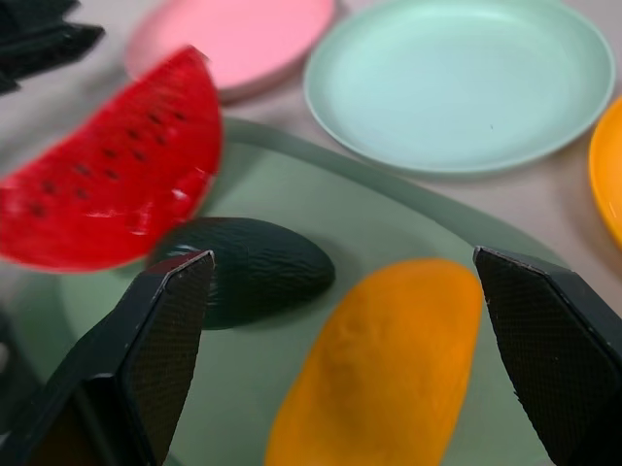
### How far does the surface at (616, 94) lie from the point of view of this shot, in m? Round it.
0.22

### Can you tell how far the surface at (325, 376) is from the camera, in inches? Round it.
5

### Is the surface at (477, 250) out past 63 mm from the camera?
Yes

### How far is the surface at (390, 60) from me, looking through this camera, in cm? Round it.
28

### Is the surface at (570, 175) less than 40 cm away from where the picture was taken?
Yes

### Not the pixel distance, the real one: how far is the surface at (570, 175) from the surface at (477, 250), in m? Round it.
0.14

